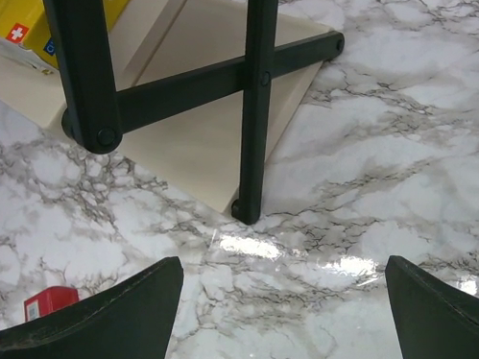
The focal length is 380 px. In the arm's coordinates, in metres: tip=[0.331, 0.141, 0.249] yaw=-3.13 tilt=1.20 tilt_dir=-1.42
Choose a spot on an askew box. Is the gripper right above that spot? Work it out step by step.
Askew box: pixel (20, 29)
Where the gripper would land: (374, 304)
Gap right in the picture ≈ -0.129 m
Gap up in the picture ≈ 0.124 m
Picture right, in the arm's axes = (cos(yaw), sin(yaw)) = (cos(-3.13), sin(-3.13)) = (-1.000, -0.012)
Picture up, in the arm's axes = (-sin(yaw), cos(yaw)) = (0.012, -1.000)
Move = gap right · picture right + gap up · picture up = -0.129 · (-1.000, -0.012) + 0.124 · (0.012, -1.000) = (0.130, -0.122) m
Target = tip + move = (0.331, 0.141) + (0.130, -0.122) = (0.461, 0.019) m
Distance to move = √(0.130² + (-0.122)²) = 0.178 m
Lined up (within 0.02 m)? 0.178 ≥ 0.02, so no
